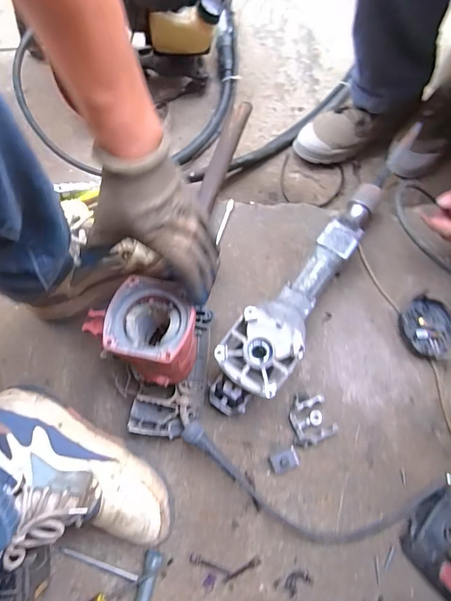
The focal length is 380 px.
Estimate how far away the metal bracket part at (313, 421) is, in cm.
53.7
